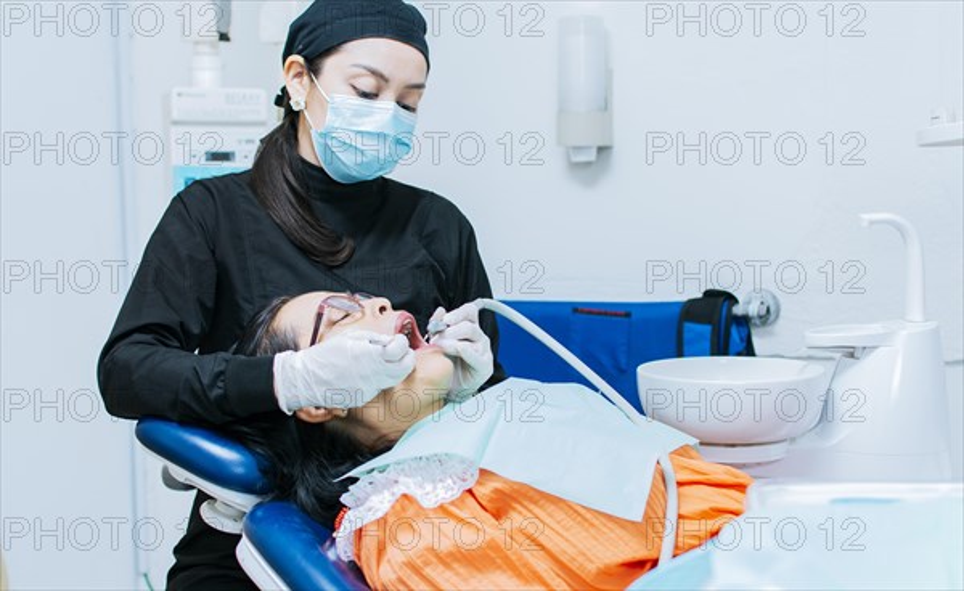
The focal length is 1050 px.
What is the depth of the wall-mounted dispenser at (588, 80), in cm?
235.2
